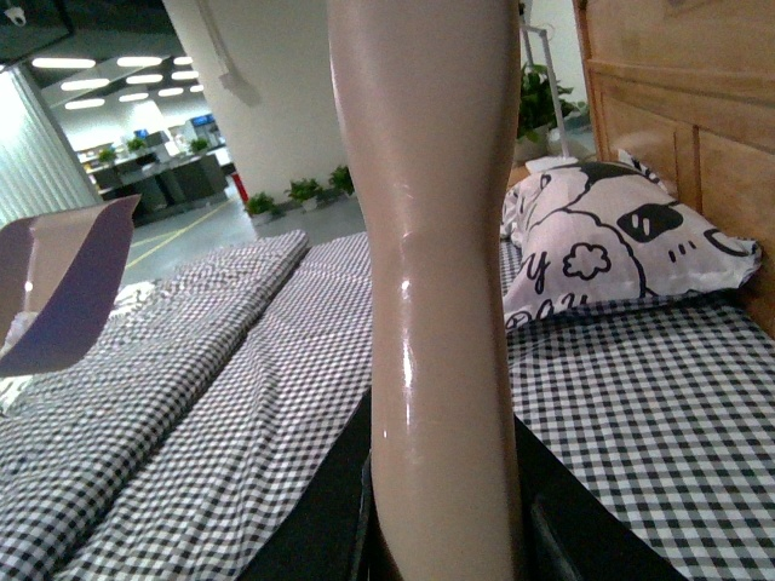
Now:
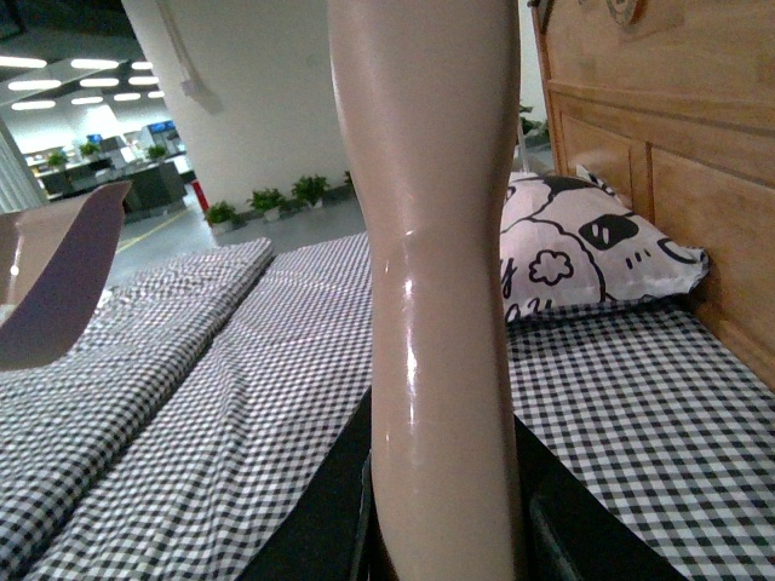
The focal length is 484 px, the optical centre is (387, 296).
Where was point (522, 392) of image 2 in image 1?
[554, 393]
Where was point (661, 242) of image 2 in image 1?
[708, 233]
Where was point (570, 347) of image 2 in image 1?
[607, 345]
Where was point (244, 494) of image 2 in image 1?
[272, 490]
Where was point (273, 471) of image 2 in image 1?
[300, 468]
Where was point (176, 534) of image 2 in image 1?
[207, 528]
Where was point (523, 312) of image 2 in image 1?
[557, 308]
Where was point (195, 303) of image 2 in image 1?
[230, 296]
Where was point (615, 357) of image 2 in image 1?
[656, 356]
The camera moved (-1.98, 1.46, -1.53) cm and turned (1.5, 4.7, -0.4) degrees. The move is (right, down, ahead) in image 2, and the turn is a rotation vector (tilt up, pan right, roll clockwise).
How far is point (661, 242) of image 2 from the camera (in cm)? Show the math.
Match in image 1: (708, 233)
Lens distortion: small
Without the rotation = (708, 233) rotated by (-1.5, -4.7, 0.4) degrees = (653, 251)
Shift in y = 251 − 242 = 9 px, too small to triangulate
Depth ≈ 70.5 cm
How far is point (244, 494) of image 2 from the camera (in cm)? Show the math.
Match in image 1: (272, 490)
Lens distortion: small
Without the rotation = (272, 490) rotated by (-1.5, -4.7, 0.4) degrees = (226, 509)
Shift in x = 226 − 244 = -18 px
Pixels from centre = 226 − 387 = -161 px
Depth = (focal length × move right − pixels from centre × move ahead) ÷ shift = (484 × (-1.98) − (-161) × (-1.53)) ÷ (-18) = (-958.32 − 246.33) ÷ (-18) = -1204.65 ÷ (-18) = 66.9 cm
